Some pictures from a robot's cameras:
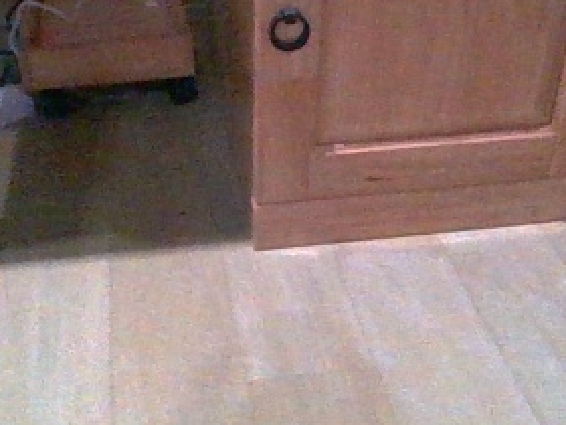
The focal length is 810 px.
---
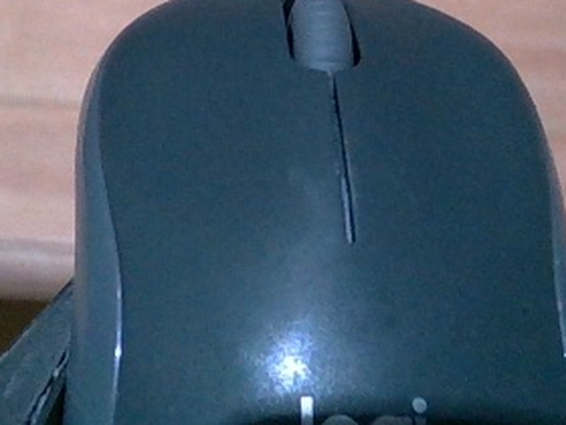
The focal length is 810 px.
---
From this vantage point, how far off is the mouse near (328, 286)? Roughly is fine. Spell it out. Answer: eight centimetres
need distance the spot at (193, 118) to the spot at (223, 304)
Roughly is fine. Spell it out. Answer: two centimetres
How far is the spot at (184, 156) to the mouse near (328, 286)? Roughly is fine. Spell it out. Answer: two centimetres
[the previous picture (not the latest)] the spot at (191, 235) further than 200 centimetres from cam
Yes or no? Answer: no
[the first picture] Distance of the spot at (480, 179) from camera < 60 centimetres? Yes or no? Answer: no
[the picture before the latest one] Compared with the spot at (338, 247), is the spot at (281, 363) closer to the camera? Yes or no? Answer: yes
